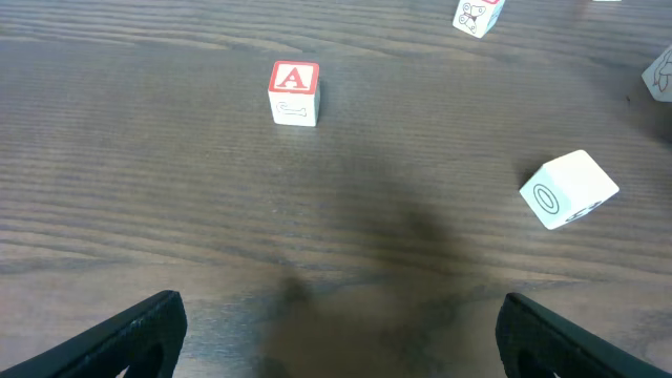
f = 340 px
### Tell me the distance from the viewpoint to the cube located at (477,15).
I'd estimate 28.0 cm.

### Align with the cube located at (477,15): left or right?
The cube located at (477,15)? right.

### Depth estimate for the block located at (570,187), please.
Maybe 18.2 cm.

### In the picture from the camera on the wrist, what's the up/down difference between the cube located at (477,15) and the gripper's direction line?
I'd say 7.9 cm up.

